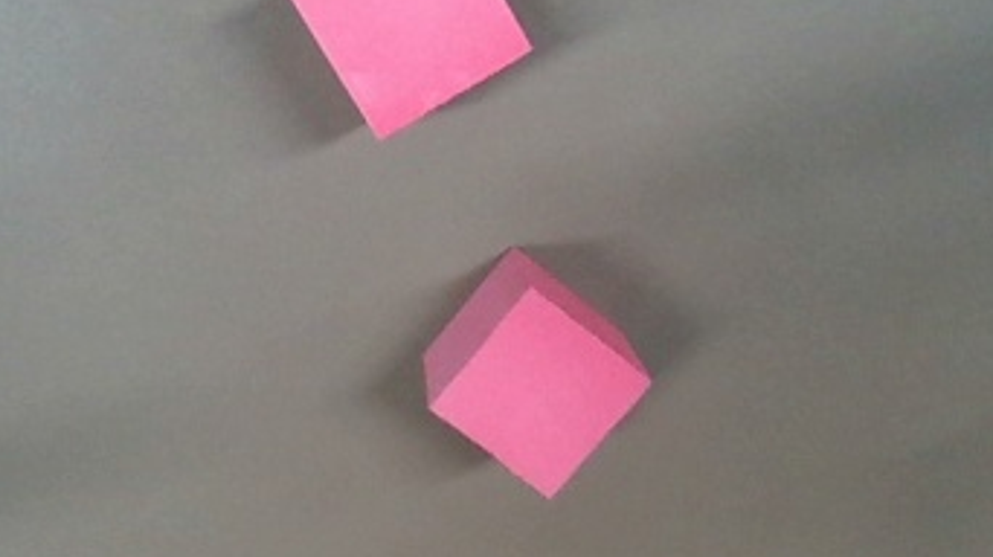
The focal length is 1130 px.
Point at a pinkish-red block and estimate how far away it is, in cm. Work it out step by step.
Position in the image: (535, 375)
Endpoints: (456, 313), (605, 434)
Apparent span = √((605 - 456)² + (434 - 313)²) = 192 px
Real span ≈ 7.5 cm
Depth = focal length · real span / apparent span = 1130 · 7.5 / 192 = 44.1 cm
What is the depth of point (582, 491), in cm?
48.9
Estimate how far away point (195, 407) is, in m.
0.47
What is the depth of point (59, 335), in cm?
45.4
